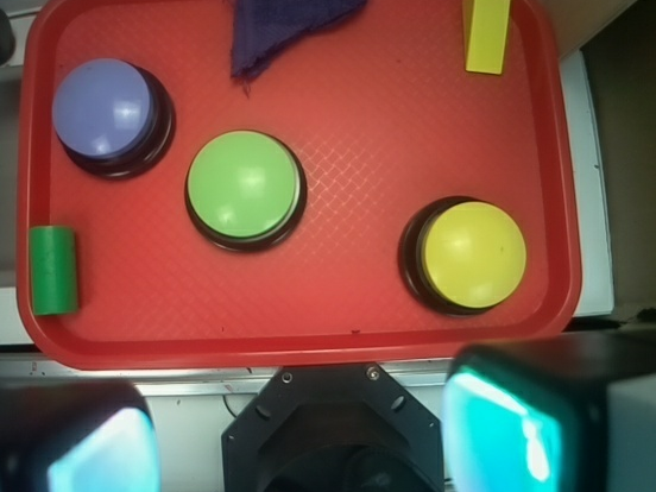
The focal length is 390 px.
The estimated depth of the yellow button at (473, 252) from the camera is 26.0cm.
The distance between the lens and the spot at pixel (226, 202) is 25.6cm.
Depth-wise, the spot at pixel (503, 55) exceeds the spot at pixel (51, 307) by 6.6cm.
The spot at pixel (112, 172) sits 27.5cm from the camera.
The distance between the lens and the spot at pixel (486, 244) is 26.1cm.
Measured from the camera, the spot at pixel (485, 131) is 31.1cm away.
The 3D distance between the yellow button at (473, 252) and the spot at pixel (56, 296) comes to 28.4cm.
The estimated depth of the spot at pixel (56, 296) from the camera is 25.2cm.
